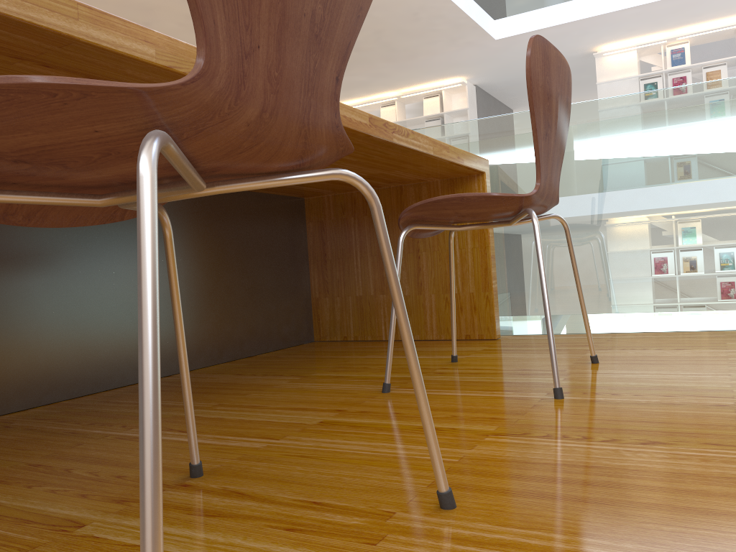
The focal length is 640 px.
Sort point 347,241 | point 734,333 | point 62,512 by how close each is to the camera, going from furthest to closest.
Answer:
point 347,241, point 734,333, point 62,512

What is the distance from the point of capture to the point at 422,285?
2.24 m

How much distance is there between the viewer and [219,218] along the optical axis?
6.67ft

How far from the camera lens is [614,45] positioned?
764cm

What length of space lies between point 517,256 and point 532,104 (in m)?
1.04

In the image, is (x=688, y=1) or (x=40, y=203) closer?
(x=40, y=203)

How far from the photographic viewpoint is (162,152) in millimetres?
439

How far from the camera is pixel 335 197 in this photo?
2399mm

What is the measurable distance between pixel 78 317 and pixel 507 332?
4.49 ft

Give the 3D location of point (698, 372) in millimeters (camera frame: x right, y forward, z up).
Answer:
(690, 1332, -202)

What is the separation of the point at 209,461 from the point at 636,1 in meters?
6.97

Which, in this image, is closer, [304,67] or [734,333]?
[304,67]

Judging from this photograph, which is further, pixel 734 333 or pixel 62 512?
pixel 734 333

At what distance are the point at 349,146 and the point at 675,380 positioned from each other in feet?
3.12

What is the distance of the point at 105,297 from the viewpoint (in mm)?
1637

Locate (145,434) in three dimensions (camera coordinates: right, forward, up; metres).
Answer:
(-0.12, 0.35, -0.09)

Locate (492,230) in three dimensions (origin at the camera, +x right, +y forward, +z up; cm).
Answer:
(42, 215, 15)

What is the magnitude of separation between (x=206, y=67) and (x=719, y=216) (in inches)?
75.6

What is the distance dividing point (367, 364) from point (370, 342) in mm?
531

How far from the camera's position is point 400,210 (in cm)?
227

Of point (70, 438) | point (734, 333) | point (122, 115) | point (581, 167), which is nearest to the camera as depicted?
point (122, 115)

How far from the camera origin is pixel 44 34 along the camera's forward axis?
2.43 ft

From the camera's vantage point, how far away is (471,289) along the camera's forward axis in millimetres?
2159
